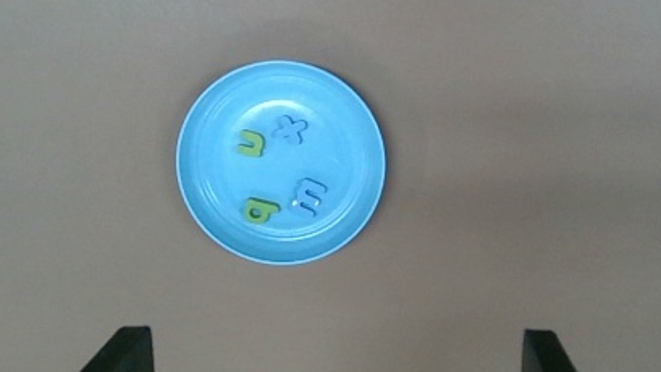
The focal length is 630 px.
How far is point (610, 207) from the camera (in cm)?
63.9
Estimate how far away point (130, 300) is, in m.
0.642
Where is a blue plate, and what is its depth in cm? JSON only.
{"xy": [280, 144], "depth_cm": 61.5}
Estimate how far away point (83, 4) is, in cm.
59.5
